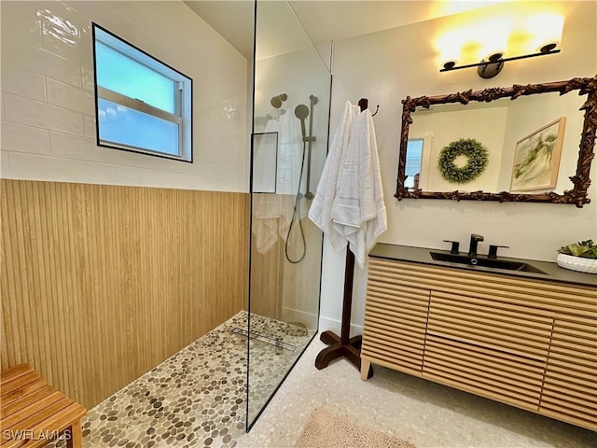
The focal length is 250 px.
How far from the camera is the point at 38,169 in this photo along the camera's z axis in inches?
44.1

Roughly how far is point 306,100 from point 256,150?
2.28ft

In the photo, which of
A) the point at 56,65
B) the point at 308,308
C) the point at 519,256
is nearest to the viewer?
the point at 56,65

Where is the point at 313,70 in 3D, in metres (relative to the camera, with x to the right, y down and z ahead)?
(0.11, -1.13, 1.83)

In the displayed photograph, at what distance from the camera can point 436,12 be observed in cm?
170

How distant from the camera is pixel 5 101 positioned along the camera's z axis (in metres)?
1.01

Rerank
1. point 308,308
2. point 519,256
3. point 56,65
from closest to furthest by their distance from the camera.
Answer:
point 56,65 → point 519,256 → point 308,308

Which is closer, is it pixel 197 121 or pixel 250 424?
pixel 250 424

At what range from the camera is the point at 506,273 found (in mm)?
1311

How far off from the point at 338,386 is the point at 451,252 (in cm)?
121

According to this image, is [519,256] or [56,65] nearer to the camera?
[56,65]

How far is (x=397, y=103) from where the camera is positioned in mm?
1899

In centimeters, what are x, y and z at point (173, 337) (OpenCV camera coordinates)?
(-94, 85, 185)

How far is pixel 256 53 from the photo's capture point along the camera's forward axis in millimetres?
1158

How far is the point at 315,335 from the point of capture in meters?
2.25

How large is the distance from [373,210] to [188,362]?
1718 mm

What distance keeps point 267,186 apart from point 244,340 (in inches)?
55.9

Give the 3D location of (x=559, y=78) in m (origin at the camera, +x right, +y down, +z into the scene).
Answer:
(1.59, -0.89, 1.51)

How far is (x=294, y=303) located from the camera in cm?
192

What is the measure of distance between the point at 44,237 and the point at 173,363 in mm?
1178

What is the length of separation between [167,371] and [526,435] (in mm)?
2200

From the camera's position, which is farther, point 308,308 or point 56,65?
point 308,308

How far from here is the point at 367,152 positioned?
5.31ft
